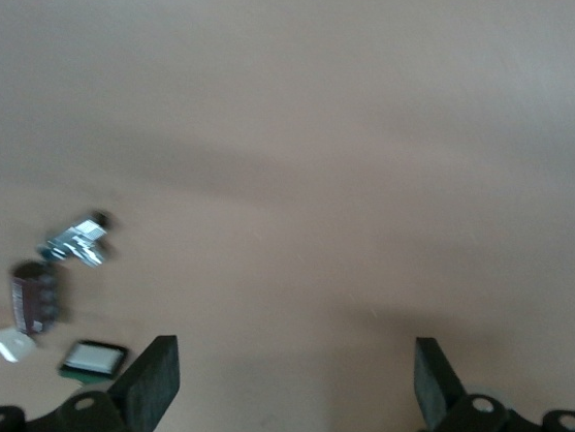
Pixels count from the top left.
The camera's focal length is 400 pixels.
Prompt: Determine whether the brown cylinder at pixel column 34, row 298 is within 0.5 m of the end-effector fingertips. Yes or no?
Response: yes

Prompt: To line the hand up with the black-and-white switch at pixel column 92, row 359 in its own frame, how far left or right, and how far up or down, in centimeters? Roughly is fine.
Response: left by 20 cm, then down by 10 cm

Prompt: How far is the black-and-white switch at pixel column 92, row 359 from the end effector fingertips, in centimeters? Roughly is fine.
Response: 30 cm

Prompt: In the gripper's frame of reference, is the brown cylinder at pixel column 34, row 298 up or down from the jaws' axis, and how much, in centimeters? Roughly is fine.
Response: down by 3 cm

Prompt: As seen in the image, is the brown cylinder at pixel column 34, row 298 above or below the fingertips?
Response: above

